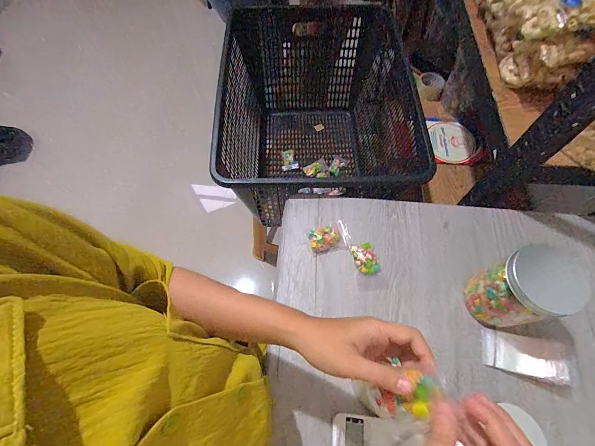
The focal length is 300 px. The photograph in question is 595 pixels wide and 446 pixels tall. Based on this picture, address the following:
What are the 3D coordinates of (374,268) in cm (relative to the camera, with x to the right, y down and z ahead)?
(12.6, 7.5, 49.4)

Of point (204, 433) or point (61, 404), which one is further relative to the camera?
point (204, 433)

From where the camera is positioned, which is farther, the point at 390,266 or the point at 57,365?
the point at 390,266

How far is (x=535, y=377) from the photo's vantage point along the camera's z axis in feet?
1.370

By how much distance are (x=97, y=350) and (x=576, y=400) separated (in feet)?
2.006

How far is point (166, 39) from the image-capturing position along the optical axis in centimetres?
40.8

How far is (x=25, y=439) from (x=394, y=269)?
1.532 feet

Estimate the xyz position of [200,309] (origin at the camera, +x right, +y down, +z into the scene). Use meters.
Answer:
(-0.098, 0.087, 0.303)

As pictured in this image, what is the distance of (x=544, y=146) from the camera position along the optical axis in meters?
0.475

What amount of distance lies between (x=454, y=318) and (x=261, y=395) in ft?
1.064

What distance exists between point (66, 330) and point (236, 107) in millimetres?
692

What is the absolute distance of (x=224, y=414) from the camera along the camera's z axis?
0.243 meters

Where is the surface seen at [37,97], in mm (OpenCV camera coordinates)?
(-448, -216, 520)

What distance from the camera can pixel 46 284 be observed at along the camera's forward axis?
0.614ft

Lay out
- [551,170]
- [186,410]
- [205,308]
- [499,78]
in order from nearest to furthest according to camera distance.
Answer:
[186,410] → [205,308] → [551,170] → [499,78]

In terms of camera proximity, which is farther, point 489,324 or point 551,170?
point 551,170

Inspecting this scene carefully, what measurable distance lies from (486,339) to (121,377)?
48.3 cm

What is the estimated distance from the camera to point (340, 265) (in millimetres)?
503

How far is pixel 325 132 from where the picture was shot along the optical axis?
0.979 meters

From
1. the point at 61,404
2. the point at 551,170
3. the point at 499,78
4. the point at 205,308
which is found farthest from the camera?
the point at 499,78

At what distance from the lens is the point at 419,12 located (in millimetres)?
1065

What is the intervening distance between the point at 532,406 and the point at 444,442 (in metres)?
0.353

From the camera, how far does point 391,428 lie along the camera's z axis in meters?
0.380
